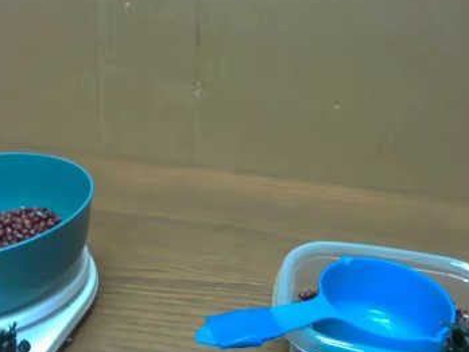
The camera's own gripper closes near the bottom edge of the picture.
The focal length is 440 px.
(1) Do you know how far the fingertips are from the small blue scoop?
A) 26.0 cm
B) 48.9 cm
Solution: A
